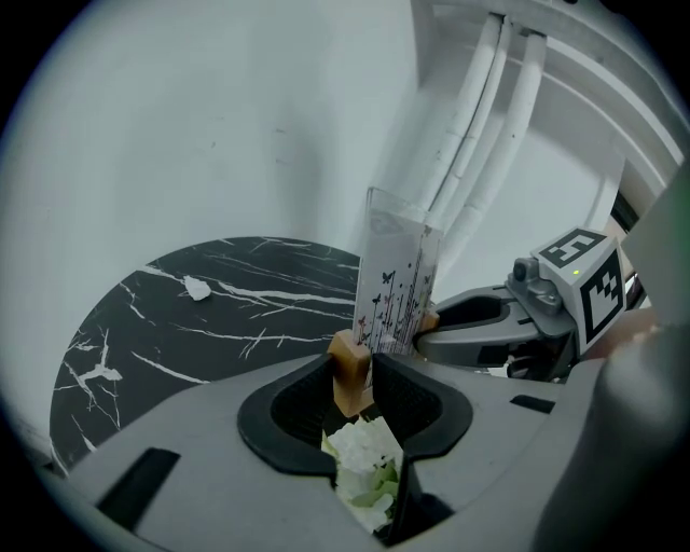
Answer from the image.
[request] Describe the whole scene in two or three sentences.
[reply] A round black table with white marble-like veins stands against a pale wall, with white pipes running up the wall to the right. In front are a gripper with black fingers and a clear panel decorated with butterflies, set in a wooden base. A second gripper carrying a cube with black-and-white square markers reaches in from the right, and white petals with some green show between the nearer fingers.
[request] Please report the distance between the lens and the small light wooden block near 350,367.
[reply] 9.7 centimeters
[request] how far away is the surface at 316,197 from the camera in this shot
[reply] 51.1 centimeters
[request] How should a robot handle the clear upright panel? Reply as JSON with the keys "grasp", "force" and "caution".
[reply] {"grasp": "hold it by the wooden base or by its edges", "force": "gentle", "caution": "avoid bending, scratching or tipping the clear panel"}
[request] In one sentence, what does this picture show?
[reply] A wide-angle view from a gripper shows a clear panel with a wooden base near a dark marbled table, with a second gripper close by.
